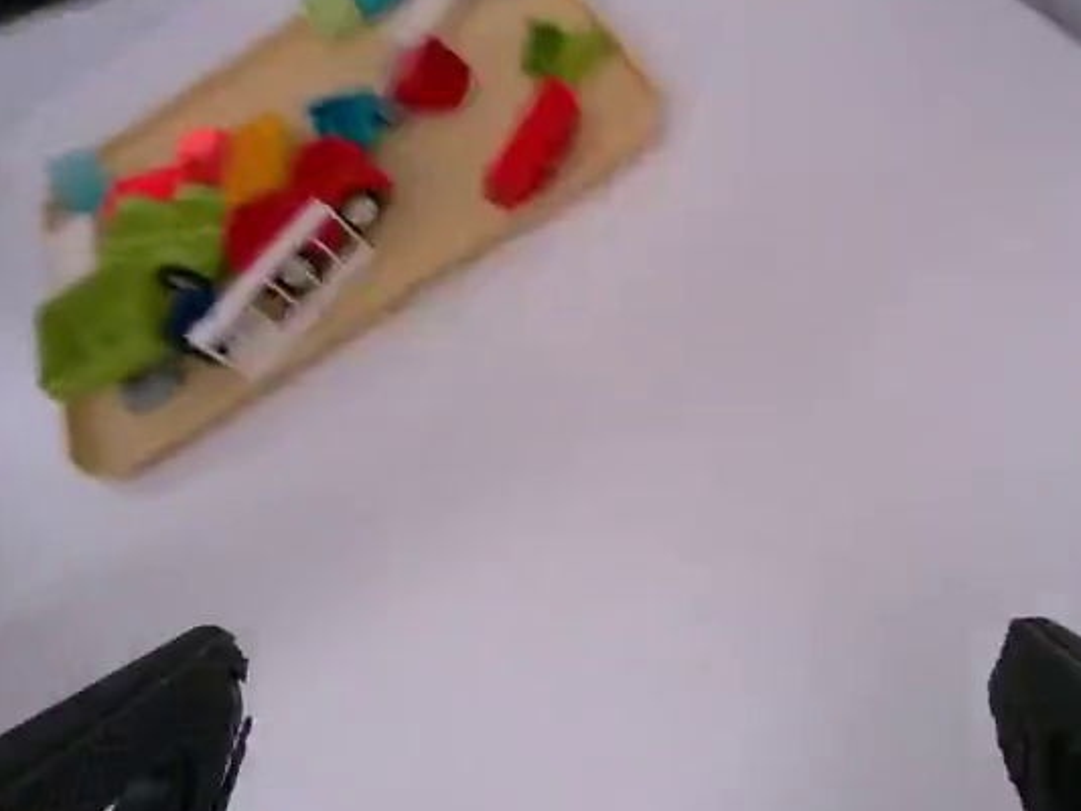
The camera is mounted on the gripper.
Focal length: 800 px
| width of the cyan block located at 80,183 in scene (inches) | 1.4 |
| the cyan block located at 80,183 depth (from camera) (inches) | 20.6 |
